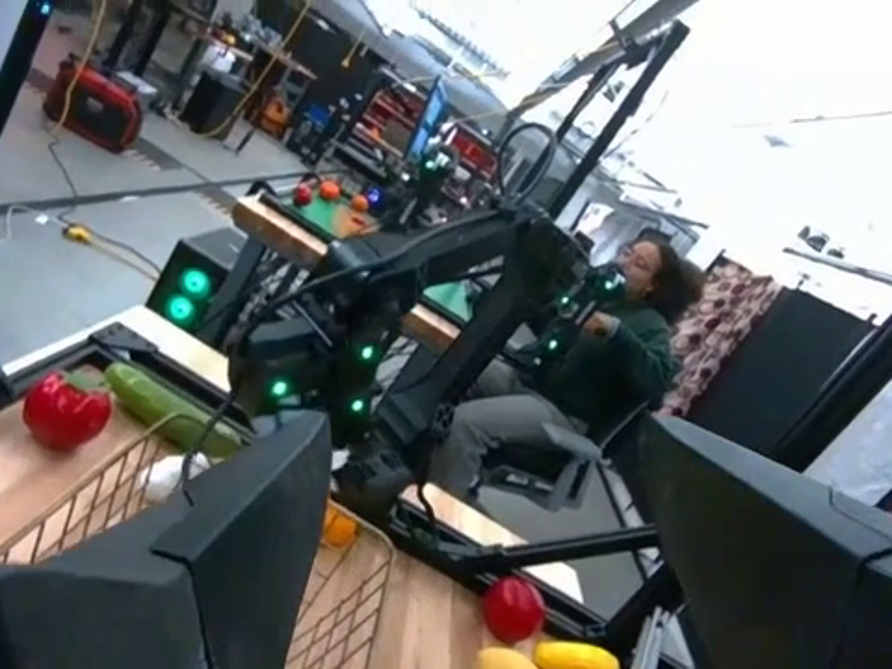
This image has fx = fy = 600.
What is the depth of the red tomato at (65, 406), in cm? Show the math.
True size ≈ 6.4 cm
Endpoints: (47, 378), (87, 439)
Apparent size = √((87 - 47)² + (439 - 378)²) = 73 px
Depth = focal length × true size / apparent size = 600 × 6.4 / 73 = 52.6 cm
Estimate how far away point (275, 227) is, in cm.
164.8
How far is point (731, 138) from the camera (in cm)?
432.9
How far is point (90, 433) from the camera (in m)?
0.554
